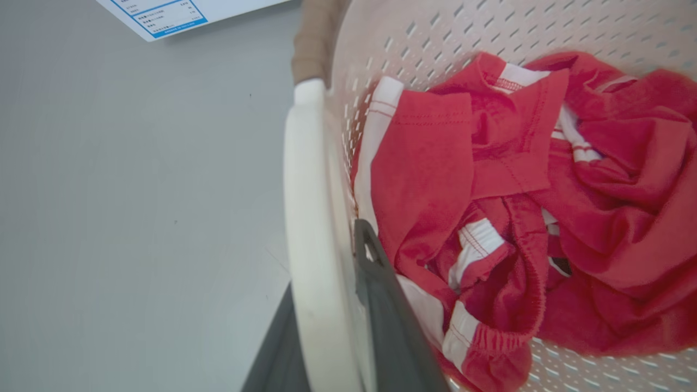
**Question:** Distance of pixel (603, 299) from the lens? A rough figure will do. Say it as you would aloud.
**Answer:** One hundred fifty-seven millimetres

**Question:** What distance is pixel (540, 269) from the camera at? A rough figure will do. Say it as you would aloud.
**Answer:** One hundred sixty-five millimetres

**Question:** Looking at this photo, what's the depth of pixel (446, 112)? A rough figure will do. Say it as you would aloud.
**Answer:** One hundred sixty-two millimetres

